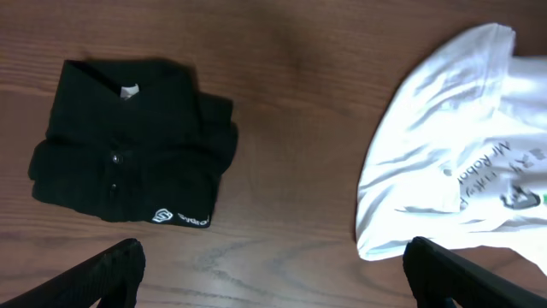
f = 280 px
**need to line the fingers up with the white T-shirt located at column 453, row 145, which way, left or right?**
Pretty sure it's right.

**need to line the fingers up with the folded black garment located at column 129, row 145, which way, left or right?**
Pretty sure it's left.

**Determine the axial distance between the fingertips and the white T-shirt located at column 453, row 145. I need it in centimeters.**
Approximately 31.0 cm.

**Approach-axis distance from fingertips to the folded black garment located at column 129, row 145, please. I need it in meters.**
0.232 m from the fingertips.

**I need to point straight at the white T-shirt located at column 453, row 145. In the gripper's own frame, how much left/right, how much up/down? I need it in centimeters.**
Move 27.0 cm right and 10.0 cm down.

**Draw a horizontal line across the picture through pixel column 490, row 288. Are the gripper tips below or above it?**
The gripper tips appear above pixel column 490, row 288 in the picture.

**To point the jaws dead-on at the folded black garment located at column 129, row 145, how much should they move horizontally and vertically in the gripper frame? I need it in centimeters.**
Shift 17.5 cm left and 6.5 cm down.

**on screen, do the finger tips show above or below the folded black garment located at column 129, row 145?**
In the image, the finger tips are below the folded black garment located at column 129, row 145.

